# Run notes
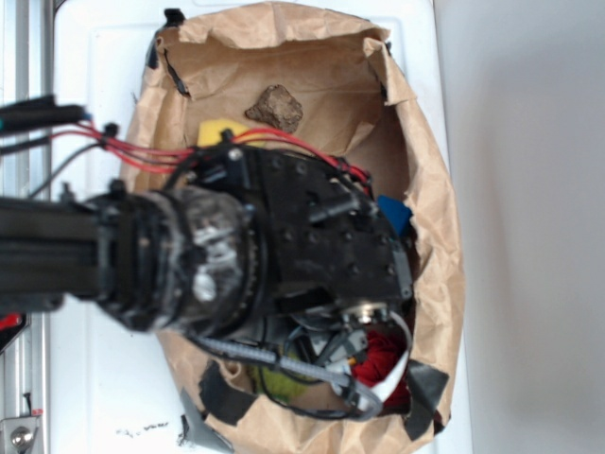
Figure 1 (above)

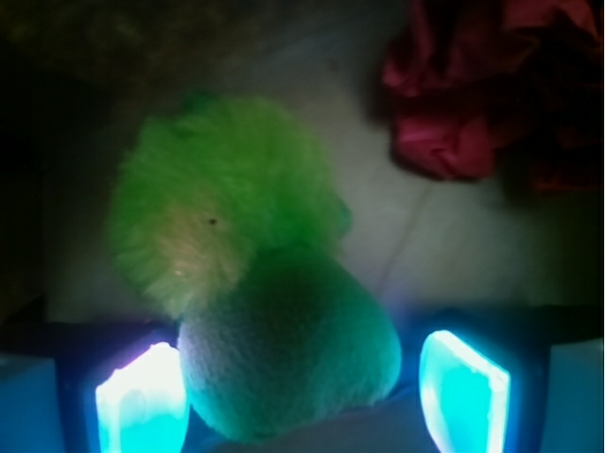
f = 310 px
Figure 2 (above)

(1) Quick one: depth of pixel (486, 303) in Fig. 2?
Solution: Maybe 9.0 cm.
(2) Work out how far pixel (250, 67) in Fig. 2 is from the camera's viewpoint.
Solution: Maybe 9.2 cm.
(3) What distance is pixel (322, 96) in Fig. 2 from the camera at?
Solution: Around 9.3 cm.
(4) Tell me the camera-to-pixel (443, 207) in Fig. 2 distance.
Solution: Around 9.1 cm.
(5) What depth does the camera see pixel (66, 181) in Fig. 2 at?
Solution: The camera is 9.3 cm from pixel (66, 181) in Fig. 2.
